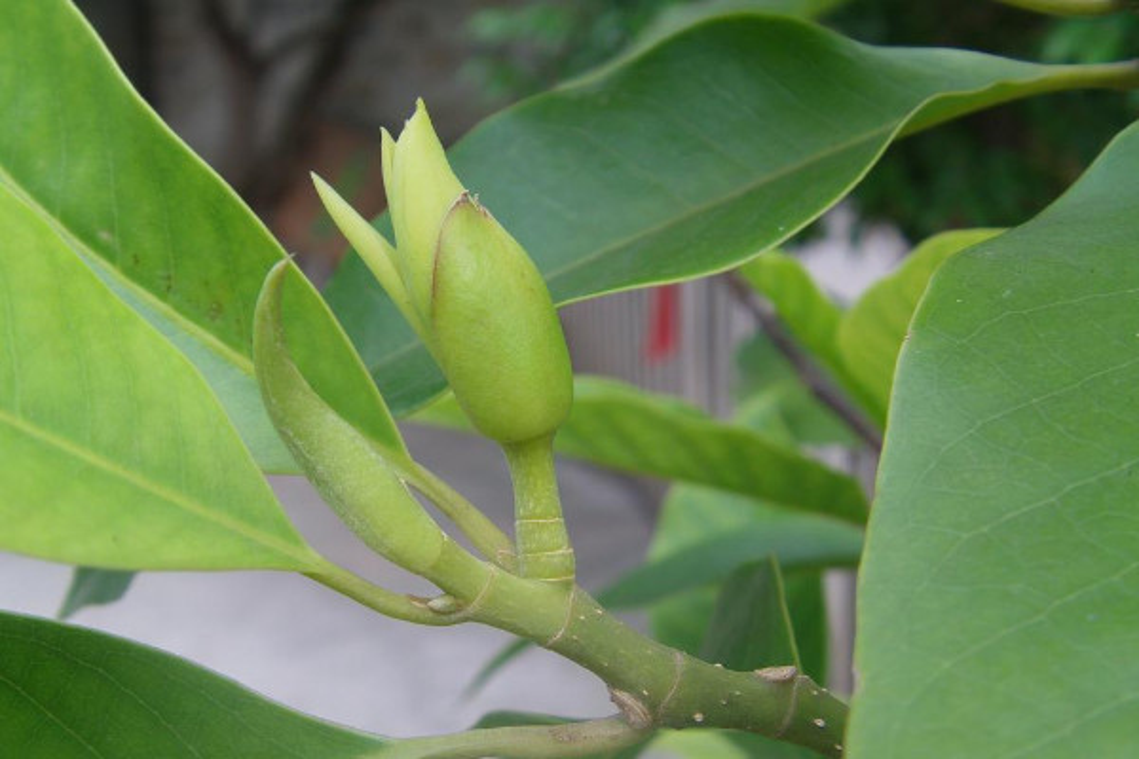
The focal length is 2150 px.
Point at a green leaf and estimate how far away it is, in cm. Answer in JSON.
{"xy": [688, 450], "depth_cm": 44.4}
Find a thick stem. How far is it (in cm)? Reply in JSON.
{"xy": [540, 513], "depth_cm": 24.6}
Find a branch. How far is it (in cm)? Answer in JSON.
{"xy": [805, 365], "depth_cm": 49.0}
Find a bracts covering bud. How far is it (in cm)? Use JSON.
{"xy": [464, 289], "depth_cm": 23.5}
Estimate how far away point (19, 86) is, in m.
0.275
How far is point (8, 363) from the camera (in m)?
0.233
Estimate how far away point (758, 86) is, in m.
0.328
